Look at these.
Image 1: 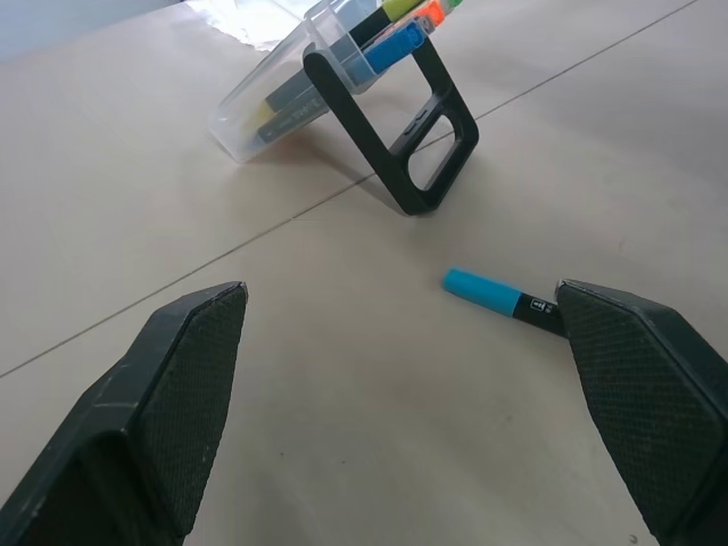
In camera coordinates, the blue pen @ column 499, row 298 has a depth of 19 cm.
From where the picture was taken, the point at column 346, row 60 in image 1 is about 19 cm away.
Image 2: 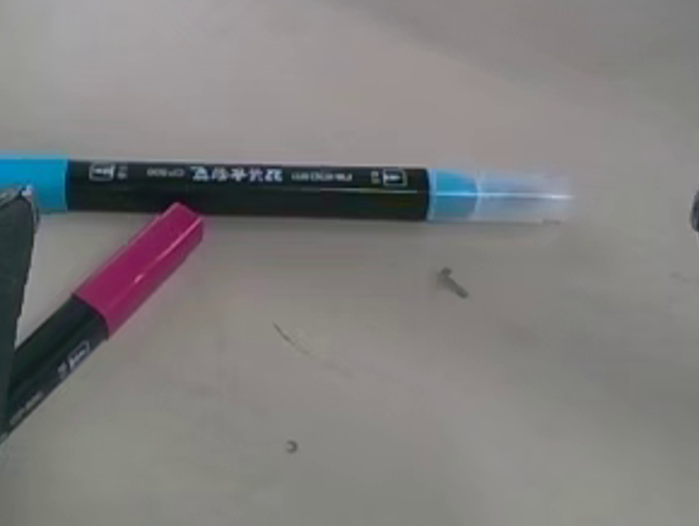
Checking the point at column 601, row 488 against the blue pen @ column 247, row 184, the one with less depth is the point at column 601, row 488.
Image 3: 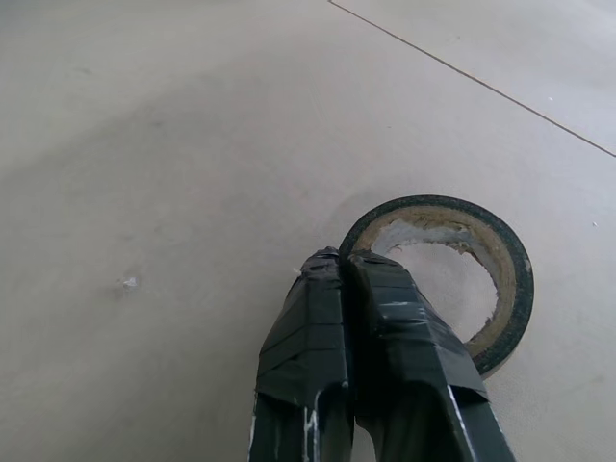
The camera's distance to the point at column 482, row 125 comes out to 17 cm.
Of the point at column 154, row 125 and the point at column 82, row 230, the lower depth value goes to the point at column 82, row 230.
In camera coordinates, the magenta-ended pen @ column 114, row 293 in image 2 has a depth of 19 cm.
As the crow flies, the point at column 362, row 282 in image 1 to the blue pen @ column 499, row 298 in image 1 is 6 cm.
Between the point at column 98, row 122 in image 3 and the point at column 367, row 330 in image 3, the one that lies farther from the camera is the point at column 98, row 122 in image 3.
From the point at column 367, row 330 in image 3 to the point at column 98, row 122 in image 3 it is 13 cm.
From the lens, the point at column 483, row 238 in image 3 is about 10 cm away.
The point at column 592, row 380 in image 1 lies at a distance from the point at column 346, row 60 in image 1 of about 16 cm.
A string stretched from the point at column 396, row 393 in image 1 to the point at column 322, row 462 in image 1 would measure 4 cm.
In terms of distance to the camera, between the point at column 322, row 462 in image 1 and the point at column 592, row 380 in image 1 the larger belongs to the point at column 322, row 462 in image 1.
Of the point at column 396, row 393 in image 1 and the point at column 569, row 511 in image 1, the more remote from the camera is the point at column 396, row 393 in image 1.
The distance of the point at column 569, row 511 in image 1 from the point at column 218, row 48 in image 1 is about 43 cm.
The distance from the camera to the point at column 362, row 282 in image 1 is 21 cm.
